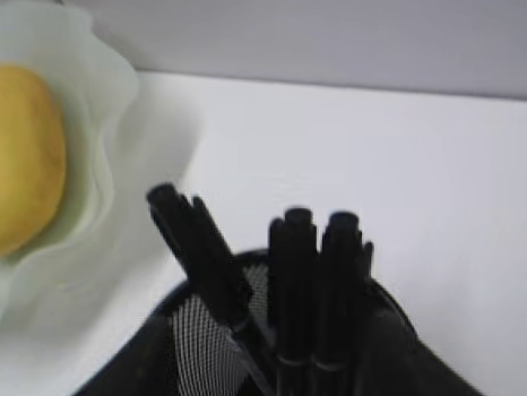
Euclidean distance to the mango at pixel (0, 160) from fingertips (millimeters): 219
